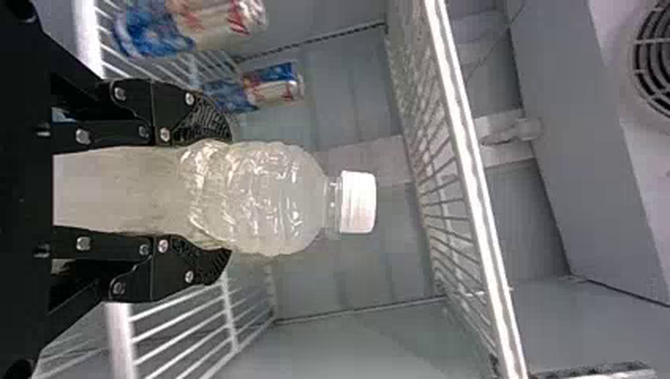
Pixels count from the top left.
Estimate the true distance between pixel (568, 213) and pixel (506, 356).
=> 34.8 centimeters
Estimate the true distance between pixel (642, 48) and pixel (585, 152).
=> 12.5 centimeters
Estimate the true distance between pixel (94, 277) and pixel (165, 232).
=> 3.0 centimeters
